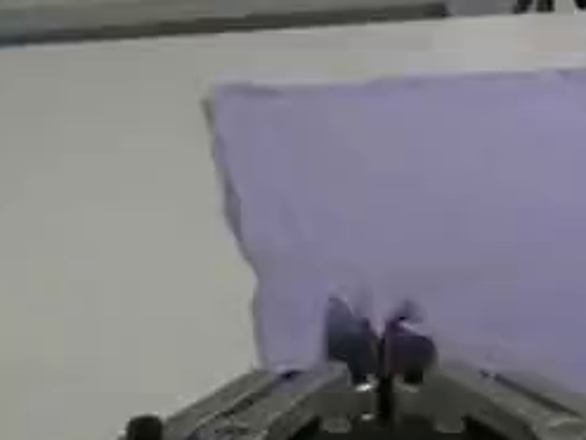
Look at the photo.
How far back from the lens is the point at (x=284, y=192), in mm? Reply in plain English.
From where the picture was taken, the point at (x=284, y=192) is about 434 millimeters away.
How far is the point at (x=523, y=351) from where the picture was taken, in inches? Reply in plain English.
The point at (x=523, y=351) has a depth from the camera of 12.4 inches.
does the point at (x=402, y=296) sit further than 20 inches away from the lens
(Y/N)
N
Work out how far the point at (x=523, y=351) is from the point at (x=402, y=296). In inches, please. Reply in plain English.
The point at (x=523, y=351) and the point at (x=402, y=296) sit about 2.3 inches from each other.
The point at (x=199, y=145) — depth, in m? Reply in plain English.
Looking through the camera, the point at (x=199, y=145) is about 0.495 meters away.
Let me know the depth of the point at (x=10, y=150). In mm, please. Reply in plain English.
The point at (x=10, y=150) sits 496 millimeters from the camera.
